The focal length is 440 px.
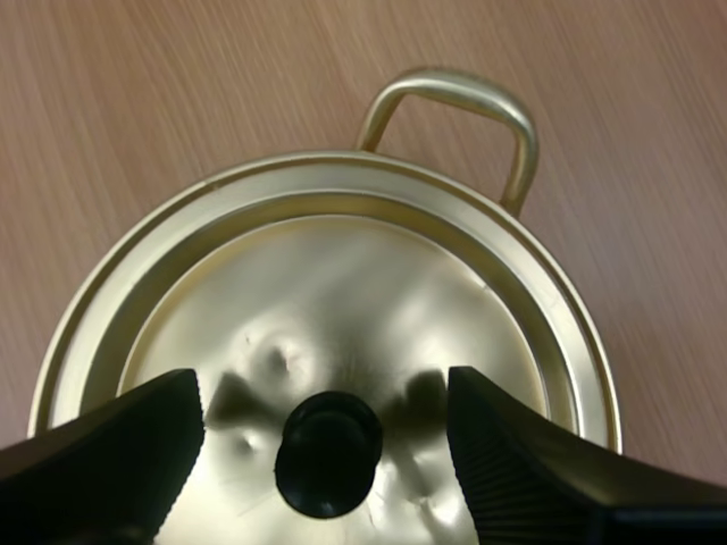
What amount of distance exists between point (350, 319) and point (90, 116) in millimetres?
187

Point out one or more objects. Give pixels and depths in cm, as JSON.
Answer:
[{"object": "knob", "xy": [329, 451], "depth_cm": 10.5}]

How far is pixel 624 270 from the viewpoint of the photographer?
0.209m

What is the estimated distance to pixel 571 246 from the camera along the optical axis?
21.1 centimetres

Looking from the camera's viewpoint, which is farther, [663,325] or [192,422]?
[663,325]

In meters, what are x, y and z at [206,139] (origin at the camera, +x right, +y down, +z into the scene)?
(-0.083, -0.067, 0.221)

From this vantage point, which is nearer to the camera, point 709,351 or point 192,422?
point 192,422

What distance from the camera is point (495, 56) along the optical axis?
22.3 cm

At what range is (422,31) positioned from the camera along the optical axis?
22.5cm

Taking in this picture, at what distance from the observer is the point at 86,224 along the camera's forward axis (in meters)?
0.217

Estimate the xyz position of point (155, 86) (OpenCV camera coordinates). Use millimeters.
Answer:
(-111, -95, 225)

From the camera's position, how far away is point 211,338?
13.9cm

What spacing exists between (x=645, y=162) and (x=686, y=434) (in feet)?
0.424

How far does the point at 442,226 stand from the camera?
0.145 m

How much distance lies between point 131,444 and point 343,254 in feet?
0.263

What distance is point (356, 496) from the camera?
10.3 cm

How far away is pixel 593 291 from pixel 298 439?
16.2 centimetres

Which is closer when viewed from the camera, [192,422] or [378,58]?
[192,422]
